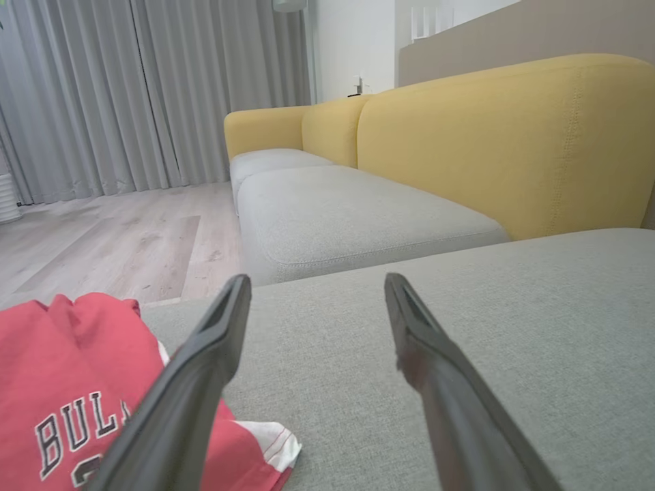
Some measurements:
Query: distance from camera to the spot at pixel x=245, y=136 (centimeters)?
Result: ~269.9 centimeters
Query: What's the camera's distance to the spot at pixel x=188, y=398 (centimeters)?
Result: ~6.2 centimeters
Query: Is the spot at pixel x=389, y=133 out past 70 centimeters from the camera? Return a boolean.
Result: True
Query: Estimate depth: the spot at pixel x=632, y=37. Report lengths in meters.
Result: ~0.767 meters
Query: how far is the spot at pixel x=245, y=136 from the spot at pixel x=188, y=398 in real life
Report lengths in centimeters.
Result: ~286.1 centimeters
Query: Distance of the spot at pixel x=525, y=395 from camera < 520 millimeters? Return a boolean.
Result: True
